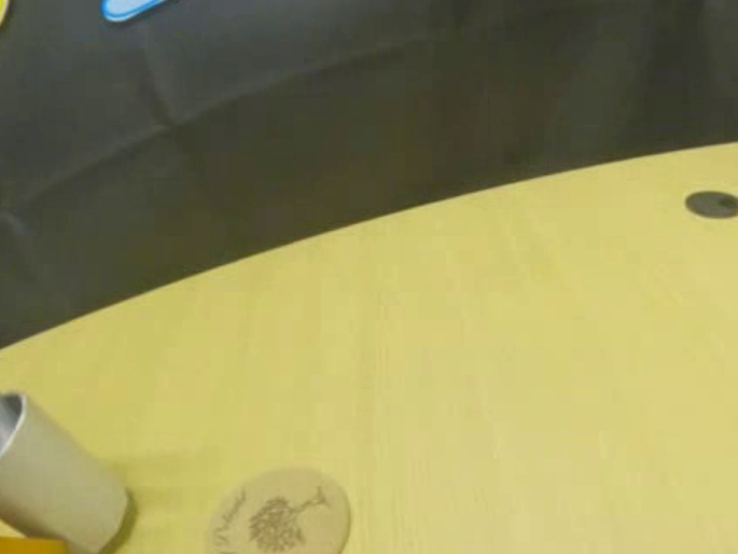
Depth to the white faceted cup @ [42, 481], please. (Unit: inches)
About 10.9 inches
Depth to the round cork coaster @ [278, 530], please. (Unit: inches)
About 11.5 inches
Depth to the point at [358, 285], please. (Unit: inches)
About 20.1 inches
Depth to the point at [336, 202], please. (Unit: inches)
About 25.6 inches
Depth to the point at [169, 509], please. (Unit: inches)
About 13.1 inches
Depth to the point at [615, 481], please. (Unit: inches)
About 9.8 inches
